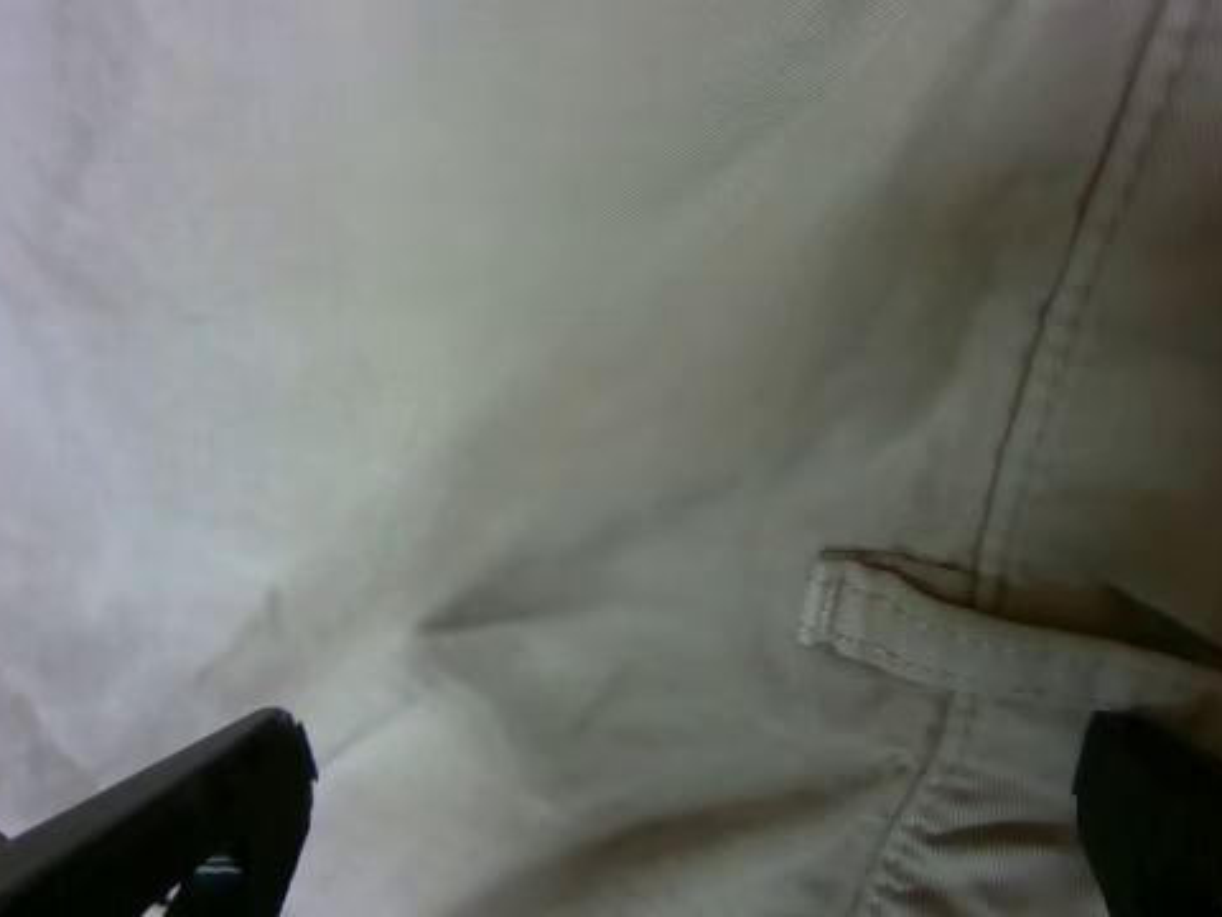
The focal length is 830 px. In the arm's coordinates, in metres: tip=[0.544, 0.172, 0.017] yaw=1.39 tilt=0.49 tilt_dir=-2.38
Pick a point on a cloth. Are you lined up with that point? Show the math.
Cloth: pixel (688, 403)
Spot straight below the gripper: (756, 686)
Gap right in the picture ≈ -0.010 m
Gap up in the picture ≈ 0.039 m
Picture right, in the arm's axes = (cos(yaw), sin(yaw)) = (cos(1.39), sin(1.39)) = (0.180, 0.984)
Picture up, in the arm's axes = (-sin(yaw), cos(yaw)) = (-0.984, 0.180)
Move = gap right × picture right + gap up × picture up = -0.010 × (0.180, 0.984) + 0.039 × (-0.984, 0.180) = (-0.040, -0.003) m
Target = tip + move = (0.544, 0.172) + (-0.040, -0.003) = (0.504, 0.169) m
Distance to move = √((-0.040)² + (-0.003)²) = 0.040 m
Lined up (within 0.02 m)? 0.040 ≥ 0.02, so no
